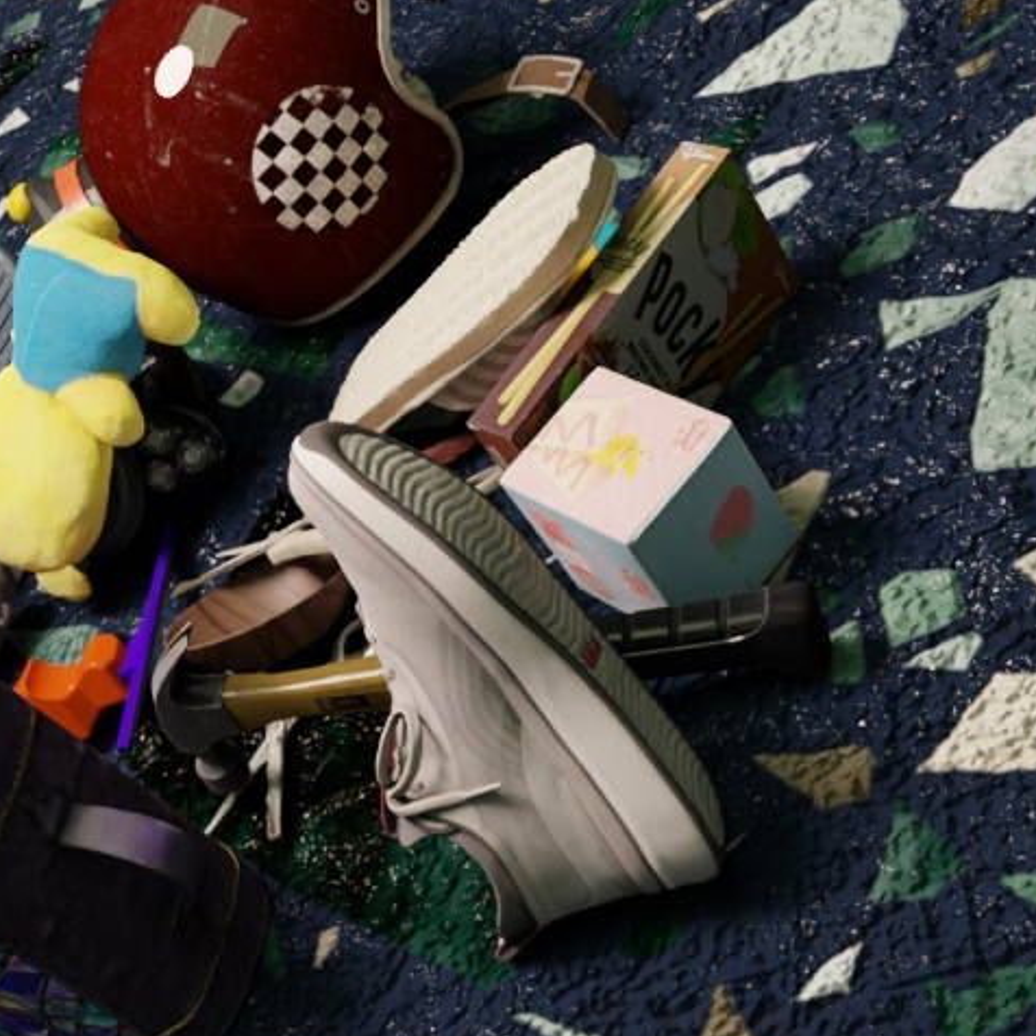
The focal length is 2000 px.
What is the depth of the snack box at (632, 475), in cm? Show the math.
Edge pixels: (588, 374), (756, 588)
True size across the view ≈ 13.1 cm
Size in pixels = √((756 - 588)² + (588 - 374)²) = 272 px
Depth = focal length · true size / size in pixels = 2000 · 13.1 / 272 = 96.3 cm
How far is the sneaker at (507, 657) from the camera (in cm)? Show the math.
Edge pixels: (307, 426), (684, 888)
True size across the view ≈ 26.2 cm
Size in pixels = √((684 - 307)² + (888 - 426)²) = 596 px
Depth = focal length · true size / size in pixels = 2000 · 26.2 / 596 = 87.9 cm
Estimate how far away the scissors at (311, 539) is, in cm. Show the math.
Edge pixels: (171, 589), (501, 469)
True size across the view ≈ 19.4 cm
Size in pixels = √((501 - 171)² + (589 - 469)²) = 351 px
Depth = focal length · true size / size in pixels = 2000 · 19.4 / 351 = 110.5 cm
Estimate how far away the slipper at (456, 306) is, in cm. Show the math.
Edge pixels: (614, 163), (368, 427)
True size across the view ≈ 19.5 cm
Size in pixels = √((614 - 368)² + (427 - 163)²) = 361 px
Depth = focal length · true size / size in pixels = 2000 · 19.5 / 361 = 108.0 cm
